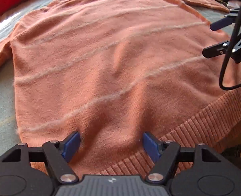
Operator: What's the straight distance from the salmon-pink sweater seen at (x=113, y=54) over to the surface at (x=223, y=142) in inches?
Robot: 8.2 in
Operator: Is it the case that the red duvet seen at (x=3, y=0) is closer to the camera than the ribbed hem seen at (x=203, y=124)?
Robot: no
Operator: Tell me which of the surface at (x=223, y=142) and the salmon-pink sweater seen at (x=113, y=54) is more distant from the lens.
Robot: the salmon-pink sweater seen at (x=113, y=54)
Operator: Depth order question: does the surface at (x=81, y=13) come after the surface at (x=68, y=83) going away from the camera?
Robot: yes
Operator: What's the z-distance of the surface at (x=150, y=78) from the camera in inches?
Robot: 7.7 in
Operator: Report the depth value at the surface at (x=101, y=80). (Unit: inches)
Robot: 7.6 in
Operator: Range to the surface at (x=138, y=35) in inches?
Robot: 9.6 in
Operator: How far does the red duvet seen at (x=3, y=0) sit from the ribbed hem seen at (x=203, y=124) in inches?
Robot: 31.0 in
